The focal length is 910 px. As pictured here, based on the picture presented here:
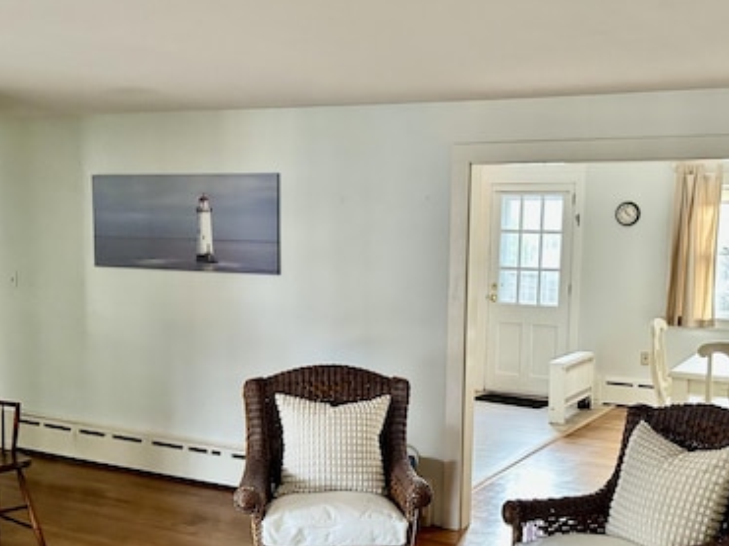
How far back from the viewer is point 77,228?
5.84m

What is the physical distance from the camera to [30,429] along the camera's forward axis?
609 cm

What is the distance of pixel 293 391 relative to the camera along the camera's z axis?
3.68 meters

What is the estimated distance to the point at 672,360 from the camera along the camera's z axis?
25.1 ft

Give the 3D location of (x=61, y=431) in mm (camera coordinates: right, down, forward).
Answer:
(-1967, 1034, 5960)

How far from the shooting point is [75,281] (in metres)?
5.87

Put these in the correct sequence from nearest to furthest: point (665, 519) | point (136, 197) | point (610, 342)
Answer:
point (665, 519), point (136, 197), point (610, 342)

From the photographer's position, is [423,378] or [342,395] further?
[423,378]

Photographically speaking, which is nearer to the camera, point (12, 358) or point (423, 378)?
point (423, 378)

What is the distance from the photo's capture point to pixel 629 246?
25.7ft

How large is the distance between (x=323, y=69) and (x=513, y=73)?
0.76 meters

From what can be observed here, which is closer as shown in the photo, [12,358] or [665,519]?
[665,519]

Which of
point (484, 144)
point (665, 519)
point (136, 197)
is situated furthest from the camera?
point (136, 197)

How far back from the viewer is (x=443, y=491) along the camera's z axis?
459 centimetres

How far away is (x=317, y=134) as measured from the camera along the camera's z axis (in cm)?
495

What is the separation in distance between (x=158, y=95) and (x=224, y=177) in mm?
716

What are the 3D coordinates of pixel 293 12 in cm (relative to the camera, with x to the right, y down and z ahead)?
(-21, -77, 276)

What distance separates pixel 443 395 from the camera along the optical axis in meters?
4.62

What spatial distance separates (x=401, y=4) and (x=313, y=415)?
1.61 meters

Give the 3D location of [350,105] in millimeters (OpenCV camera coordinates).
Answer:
(-68, -867, 4793)

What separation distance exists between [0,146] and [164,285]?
1.56m

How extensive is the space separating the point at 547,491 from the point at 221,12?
3633 mm

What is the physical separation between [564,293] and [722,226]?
4.77 ft
